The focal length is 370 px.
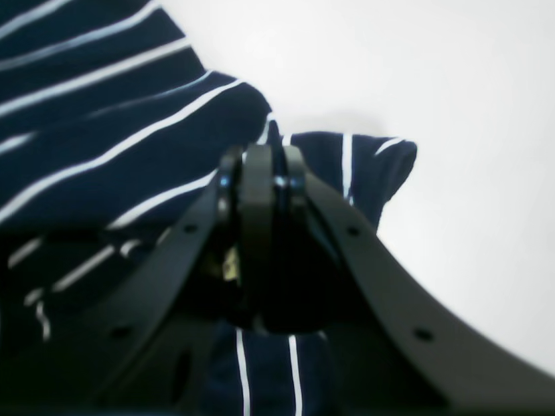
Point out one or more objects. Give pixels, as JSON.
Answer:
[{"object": "shirt", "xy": [42, 162]}]

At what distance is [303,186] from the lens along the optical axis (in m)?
0.097

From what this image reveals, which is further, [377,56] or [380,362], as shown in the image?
[377,56]

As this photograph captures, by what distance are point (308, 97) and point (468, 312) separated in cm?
14.3

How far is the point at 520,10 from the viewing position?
0.176 meters

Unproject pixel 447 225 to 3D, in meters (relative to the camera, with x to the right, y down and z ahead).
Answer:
(0.089, 0.009, 0.193)

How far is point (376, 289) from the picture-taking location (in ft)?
0.220

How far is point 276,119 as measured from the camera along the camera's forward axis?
183 millimetres

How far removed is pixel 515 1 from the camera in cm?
17.6

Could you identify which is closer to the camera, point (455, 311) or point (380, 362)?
point (380, 362)

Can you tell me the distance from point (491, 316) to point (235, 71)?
0.186 m

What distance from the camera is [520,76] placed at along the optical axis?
181 mm

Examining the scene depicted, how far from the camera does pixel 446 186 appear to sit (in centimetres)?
19.0

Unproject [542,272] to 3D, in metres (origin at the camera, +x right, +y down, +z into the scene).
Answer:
(0.141, 0.034, 0.198)

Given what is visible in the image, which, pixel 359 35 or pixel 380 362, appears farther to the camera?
pixel 359 35

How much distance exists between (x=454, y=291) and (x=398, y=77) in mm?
116

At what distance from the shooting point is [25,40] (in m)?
0.161
